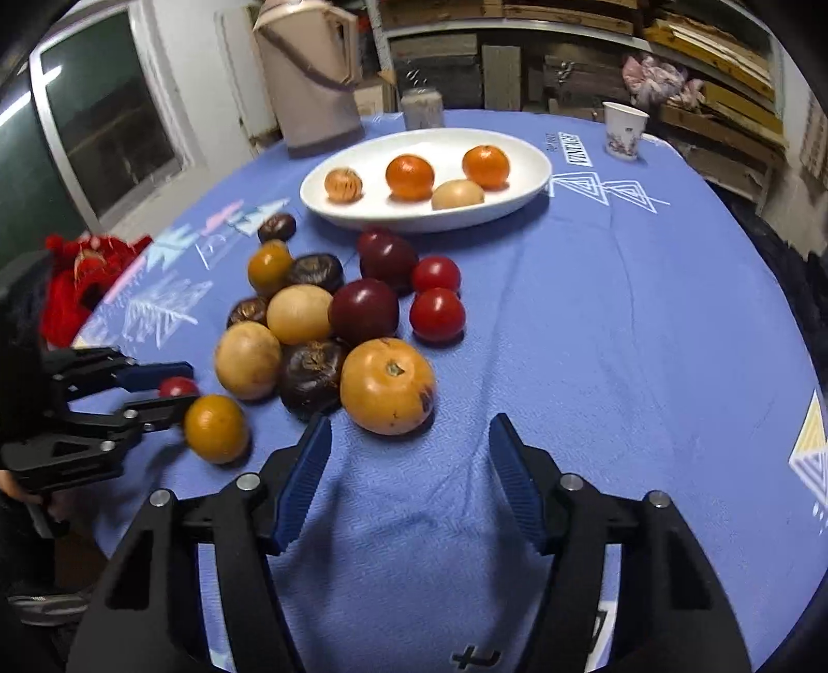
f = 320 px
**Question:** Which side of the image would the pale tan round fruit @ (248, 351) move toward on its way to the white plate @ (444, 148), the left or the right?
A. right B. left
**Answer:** A

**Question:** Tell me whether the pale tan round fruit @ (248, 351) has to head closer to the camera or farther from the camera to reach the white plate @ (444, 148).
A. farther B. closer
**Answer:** A

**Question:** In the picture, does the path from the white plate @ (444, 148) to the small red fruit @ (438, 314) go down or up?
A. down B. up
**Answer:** A

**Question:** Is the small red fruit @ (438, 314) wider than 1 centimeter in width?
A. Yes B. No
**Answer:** A

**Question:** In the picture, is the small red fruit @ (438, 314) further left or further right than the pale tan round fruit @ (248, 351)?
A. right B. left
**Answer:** A

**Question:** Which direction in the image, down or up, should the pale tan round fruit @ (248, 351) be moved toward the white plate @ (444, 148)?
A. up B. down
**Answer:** A

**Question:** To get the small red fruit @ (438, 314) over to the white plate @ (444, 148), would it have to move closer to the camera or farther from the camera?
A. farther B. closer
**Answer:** A

